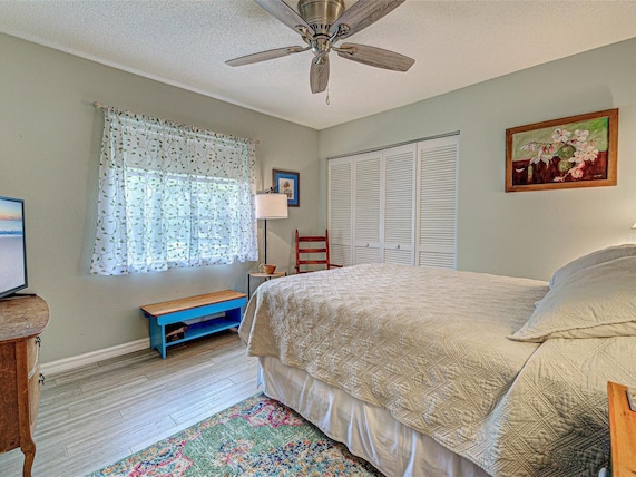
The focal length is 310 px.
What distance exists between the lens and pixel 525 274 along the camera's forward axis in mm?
2868

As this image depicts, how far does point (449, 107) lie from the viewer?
329 cm

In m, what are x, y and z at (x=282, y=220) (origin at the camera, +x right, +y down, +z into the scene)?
(-0.49, -0.25, 4.15)

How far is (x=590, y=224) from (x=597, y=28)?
141 cm

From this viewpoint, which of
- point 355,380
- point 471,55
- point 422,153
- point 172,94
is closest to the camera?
point 355,380

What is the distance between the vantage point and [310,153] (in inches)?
177

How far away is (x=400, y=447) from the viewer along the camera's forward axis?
137 cm

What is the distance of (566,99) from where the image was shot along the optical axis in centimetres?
262

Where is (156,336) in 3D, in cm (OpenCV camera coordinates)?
(-150, 90, 281)

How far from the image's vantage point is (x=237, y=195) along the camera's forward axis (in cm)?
351

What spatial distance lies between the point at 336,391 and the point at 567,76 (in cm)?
306

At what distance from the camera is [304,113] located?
12.8 feet

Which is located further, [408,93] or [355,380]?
[408,93]

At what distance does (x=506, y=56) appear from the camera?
2.59 meters

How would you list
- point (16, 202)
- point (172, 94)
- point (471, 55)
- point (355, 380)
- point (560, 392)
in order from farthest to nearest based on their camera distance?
point (172, 94) → point (471, 55) → point (16, 202) → point (355, 380) → point (560, 392)

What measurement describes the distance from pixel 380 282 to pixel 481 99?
2.23 metres

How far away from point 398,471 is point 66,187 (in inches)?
118

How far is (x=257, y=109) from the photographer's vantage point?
12.2 feet

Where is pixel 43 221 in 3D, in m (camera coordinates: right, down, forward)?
(-2.14, -0.14, 2.34)

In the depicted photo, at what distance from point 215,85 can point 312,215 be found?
7.03 ft

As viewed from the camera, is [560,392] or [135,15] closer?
[560,392]

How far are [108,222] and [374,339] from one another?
95.5 inches
